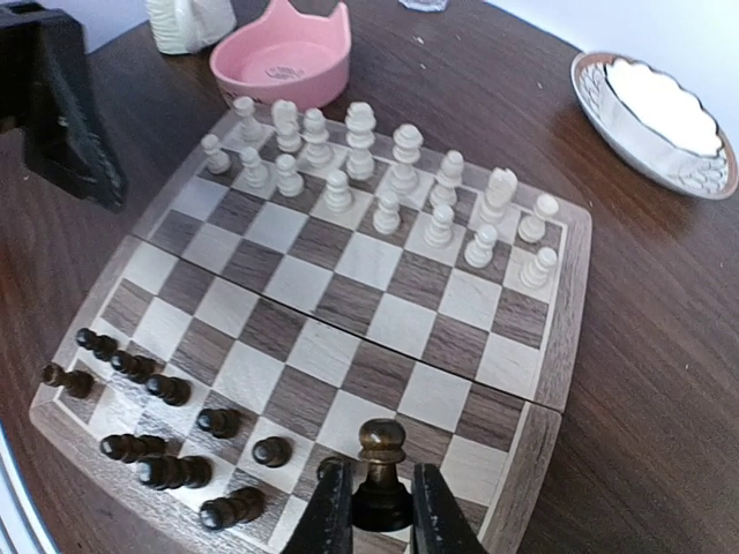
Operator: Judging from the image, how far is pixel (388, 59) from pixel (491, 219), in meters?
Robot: 0.228 m
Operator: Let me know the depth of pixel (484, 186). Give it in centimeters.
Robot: 25.1 cm
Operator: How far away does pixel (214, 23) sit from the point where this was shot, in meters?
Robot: 0.351 m
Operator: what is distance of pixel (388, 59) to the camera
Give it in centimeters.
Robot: 35.6 cm
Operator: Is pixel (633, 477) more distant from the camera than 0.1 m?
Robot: Yes
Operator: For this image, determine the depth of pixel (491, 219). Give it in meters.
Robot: 0.234 m
